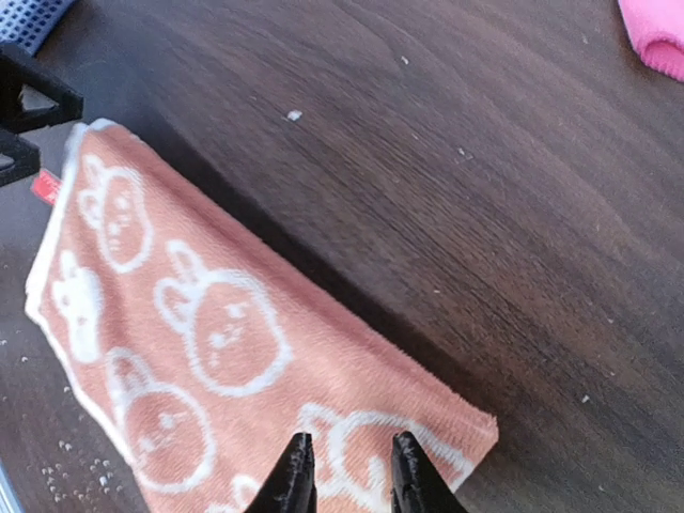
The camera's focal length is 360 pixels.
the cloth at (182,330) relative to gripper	Left: 0.07 metres, then up: 0.01 metres, then forward: 0.05 metres
